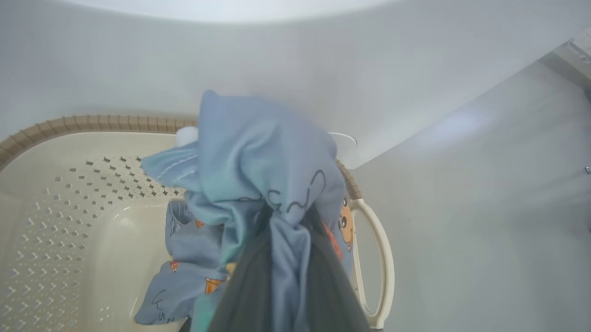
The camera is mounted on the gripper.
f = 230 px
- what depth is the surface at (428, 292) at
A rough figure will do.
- The depth is 0.40 m.
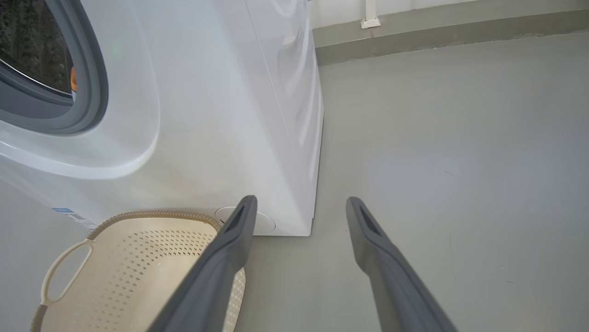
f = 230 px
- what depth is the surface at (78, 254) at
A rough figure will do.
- The depth is 0.37 m.
